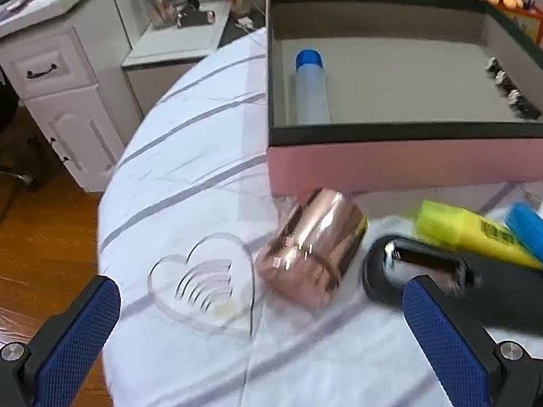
Operator: Which vertical edge of the frame is not the closest one to the pink box at (432, 40), right or left?
Robot: Left
Operator: Gust hitting the pink box at (432, 40) on its centre-facing side: would it move left or right in the photo?
Robot: Right
